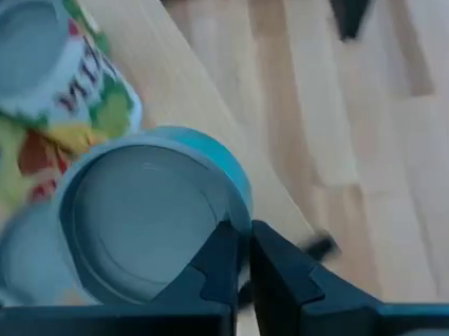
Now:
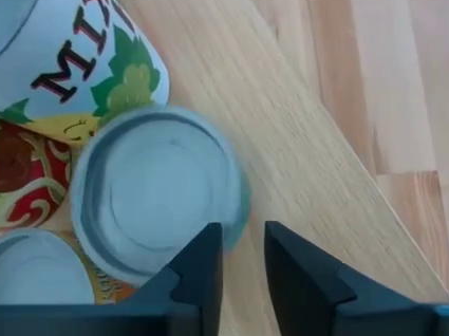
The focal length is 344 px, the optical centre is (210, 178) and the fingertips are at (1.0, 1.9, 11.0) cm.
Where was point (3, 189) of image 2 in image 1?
[26, 174]
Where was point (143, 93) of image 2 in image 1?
[122, 116]
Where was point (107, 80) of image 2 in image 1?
[98, 104]
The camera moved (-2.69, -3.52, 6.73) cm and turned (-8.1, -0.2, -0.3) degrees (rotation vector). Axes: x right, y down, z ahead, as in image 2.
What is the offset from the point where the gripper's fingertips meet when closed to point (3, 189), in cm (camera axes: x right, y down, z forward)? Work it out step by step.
Same point in image 1: (26, 174)
Lens distortion: small
Corrected for the turn = (26, 174) rotated by (8.1, 0.2, 0.3) degrees = (26, 124)
Parallax in y = 124 − 189 = -65 px
Pixels from centre = 124 − 178 = -54 px
Depth = (focal length × move down − pixels from centre × move ahead) ÷ parallax = (344 × (-3.52) − (-54) × 6.73) ÷ (-65) = (-1210.88 − (-363.42)) ÷ (-65) = -847.46 ÷ (-65) = 13.0 cm
Right of the camera = (x − centre x) × depth ÷ focal length = (3 − 210) × 13.0 ÷ 344 = -7.8 cm
Down from the camera = (y − centre y) × depth ÷ focal length = (189 − 178) × 13.0 ÷ 344 = 0.4 cm
Offset = (right, down, depth) − fingertips = (-7.8, 0.4, 13.0) − (1.0, 1.9, 11.0) = (-8.8, -1.5, 2.0) cm
Would the fingertips close on that exact spot? no
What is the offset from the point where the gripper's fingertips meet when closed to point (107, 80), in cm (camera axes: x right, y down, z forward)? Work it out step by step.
Same point in image 1: (98, 104)
Lens distortion: small
Corrected for the turn = (98, 104) rotated by (8.1, 0.2, 0.3) degrees = (95, 51)
Parallax in y = 51 − 80 = -29 px
Pixels from centre = 51 − 178 = -127 px
Depth = (focal length × move down − pixels from centre × move ahead) ÷ parallax = (344 × (-3.52) − (-127) × 6.73) ÷ (-29) = (-1210.88 − (-854.71)) ÷ (-29) = -356.17 ÷ (-29) = 12.3 cm
Right of the camera = (x − centre x) × depth ÷ focal length = (107 − 210) × 12.3 ÷ 344 = -3.7 cm
Down from the camera = (y − centre y) × depth ÷ focal length = (80 − 178) × 12.3 ÷ 344 = -3.5 cm
Offset = (right, down, depth) − fingertips = (-3.7, -3.5, 12.3) − (1.0, 1.9, 11.0) = (-4.7, -5.4, 1.3) cm
Would the fingertips close on that exact spot? no
